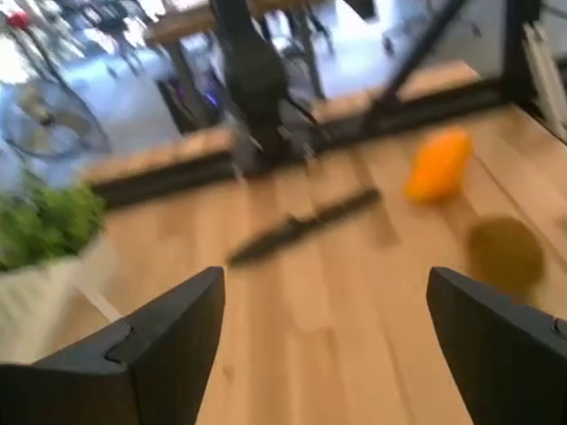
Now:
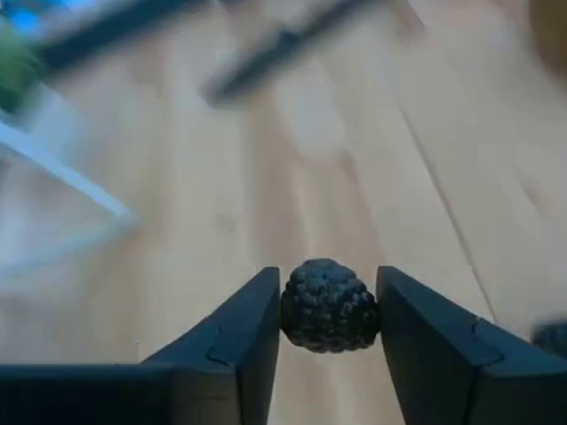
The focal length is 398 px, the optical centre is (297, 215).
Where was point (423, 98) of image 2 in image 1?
[391, 294]
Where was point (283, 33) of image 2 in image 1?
[291, 220]
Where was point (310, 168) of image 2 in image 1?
[300, 336]
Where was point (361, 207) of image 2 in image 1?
[337, 377]
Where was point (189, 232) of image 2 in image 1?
hidden
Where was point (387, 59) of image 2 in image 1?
[368, 257]
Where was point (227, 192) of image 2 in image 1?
[231, 345]
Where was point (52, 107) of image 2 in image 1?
[100, 245]
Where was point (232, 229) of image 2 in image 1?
[231, 379]
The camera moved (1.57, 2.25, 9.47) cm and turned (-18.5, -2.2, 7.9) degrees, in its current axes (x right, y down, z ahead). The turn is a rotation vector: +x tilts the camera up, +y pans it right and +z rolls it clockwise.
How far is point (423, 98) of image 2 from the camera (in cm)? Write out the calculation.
In image 1: (391, 294)
Lens distortion: small
Without the rotation = (391, 294) rotated by (18.5, 2.2, -7.9) degrees = (408, 150)
Parallax in y = 150 - 98 = 52 px
Pixels from centre = 150 - 215 = -65 px
Depth = (focal length * move down - pixels from centre * move ahead) / parallax = (398 * 2.25 - (-65) * 9.47) / 52 = (895.5 - (-615.55)) / 52 = 1511.05 / 52 = 29.1 cm
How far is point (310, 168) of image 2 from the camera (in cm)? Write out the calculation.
In image 1: (300, 336)
Lens distortion: small
Without the rotation = (300, 336) rotated by (18.5, 2.2, -7.9) degrees = (322, 202)
Parallax in y = 202 - 168 = 34 px
Pixels from centre = 202 - 215 = -13 px
Depth = (focal length * move down - pixels from centre * move ahead) / parallax = (398 * 2.25 - (-13) * 9.47) / 34 = (895.5 - (-123.11)) / 34 = 1018.61 / 34 = 30.0 cm
